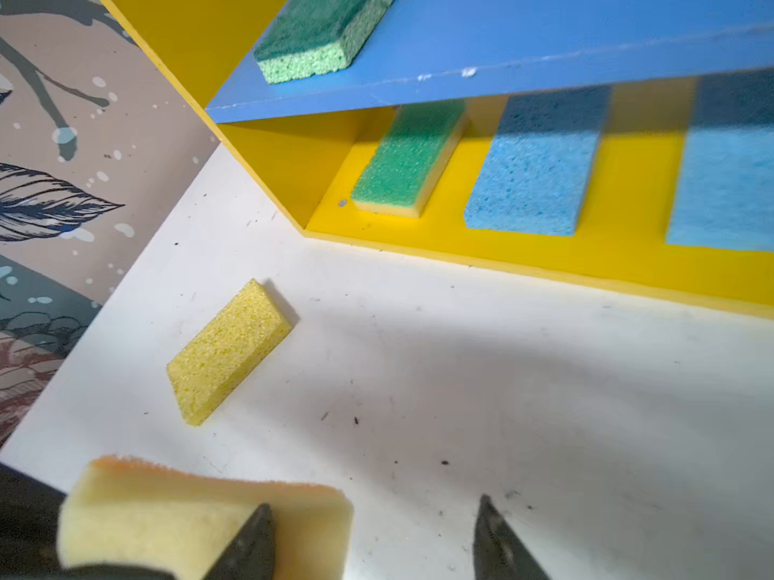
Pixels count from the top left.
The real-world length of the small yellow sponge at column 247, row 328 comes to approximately 122 millimetres.
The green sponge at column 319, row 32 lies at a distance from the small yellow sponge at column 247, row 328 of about 228 millimetres.
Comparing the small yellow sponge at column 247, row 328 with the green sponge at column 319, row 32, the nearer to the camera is the green sponge.
